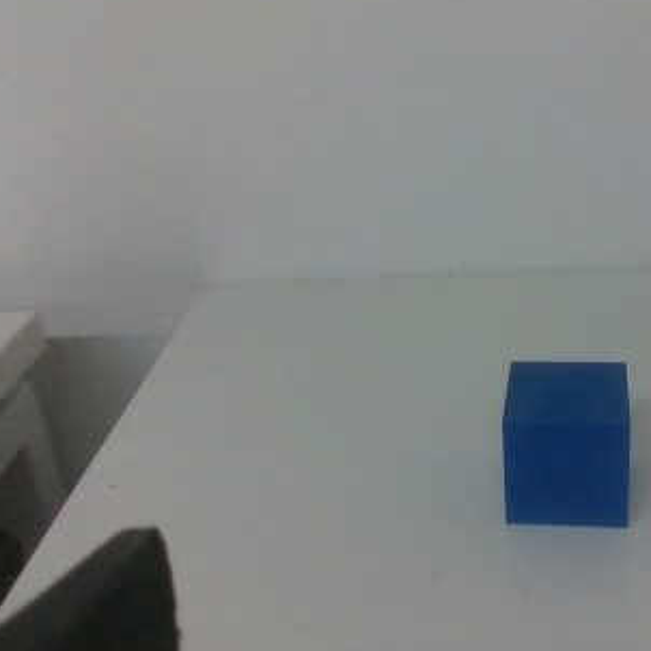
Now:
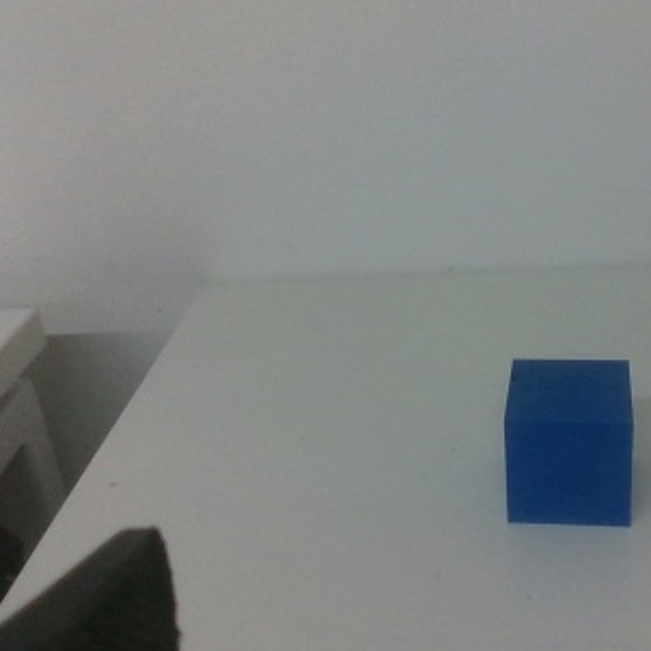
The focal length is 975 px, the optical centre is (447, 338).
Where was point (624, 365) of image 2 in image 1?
[621, 367]
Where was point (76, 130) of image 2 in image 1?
[77, 133]
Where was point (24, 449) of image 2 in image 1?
[25, 451]
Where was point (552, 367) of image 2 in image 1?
[550, 369]
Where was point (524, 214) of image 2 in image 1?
[524, 217]
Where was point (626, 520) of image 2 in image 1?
[623, 521]
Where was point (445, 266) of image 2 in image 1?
[444, 268]
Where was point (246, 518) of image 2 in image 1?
[246, 519]
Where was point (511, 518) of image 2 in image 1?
[510, 519]
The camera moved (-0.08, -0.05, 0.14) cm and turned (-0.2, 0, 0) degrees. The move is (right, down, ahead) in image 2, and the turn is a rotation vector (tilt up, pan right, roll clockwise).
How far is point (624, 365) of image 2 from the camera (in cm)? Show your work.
In image 1: (621, 367)
Lens distortion: small
With the camera's turn undone = (621, 367) rotated by (0.2, 0, 0) degrees = (621, 364)
Parallax in x = 621 - 624 = -3 px, too small to triangulate
Estimated depth ~ 42.4 cm
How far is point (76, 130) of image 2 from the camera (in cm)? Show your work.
In image 1: (77, 133)
Lens distortion: small
With the camera's turn undone = (77, 133) rotated by (0.2, 0, 0) degrees = (77, 129)
Parallax in x = 77 - 76 = 1 px, too small to triangulate
Estimated depth ~ 62.3 cm
